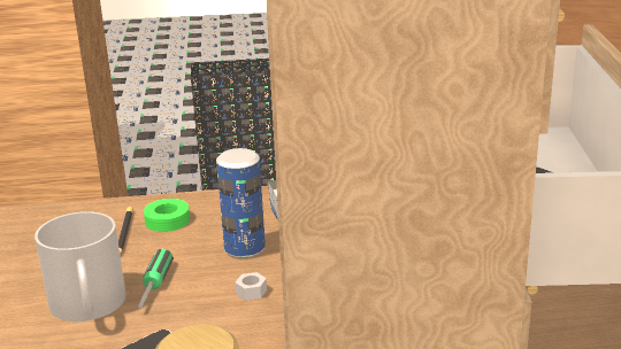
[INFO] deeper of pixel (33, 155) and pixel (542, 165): pixel (33, 155)
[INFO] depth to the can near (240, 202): 41.9 inches
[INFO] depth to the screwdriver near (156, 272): 40.9 inches
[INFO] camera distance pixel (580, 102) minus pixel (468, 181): 12.6 inches
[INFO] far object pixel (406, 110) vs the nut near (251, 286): the nut near (251, 286)
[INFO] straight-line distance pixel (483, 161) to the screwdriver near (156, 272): 20.0 inches
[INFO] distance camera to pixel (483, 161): 26.2 inches
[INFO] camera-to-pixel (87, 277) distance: 37.1 inches
